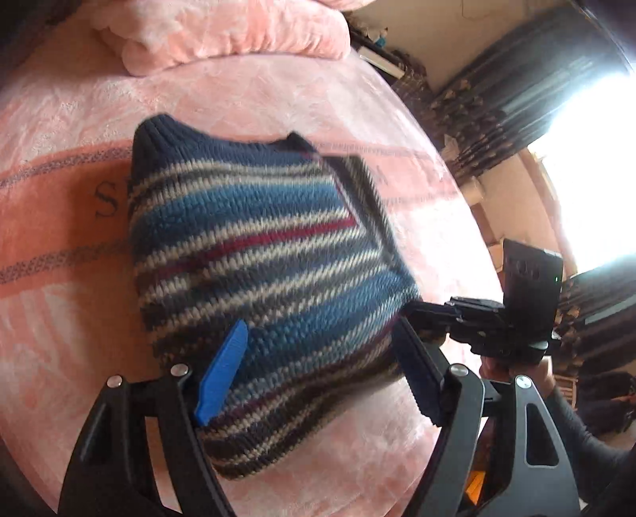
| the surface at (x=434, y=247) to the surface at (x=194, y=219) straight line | 0.368 m |
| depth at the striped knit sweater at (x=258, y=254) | 0.145 m |
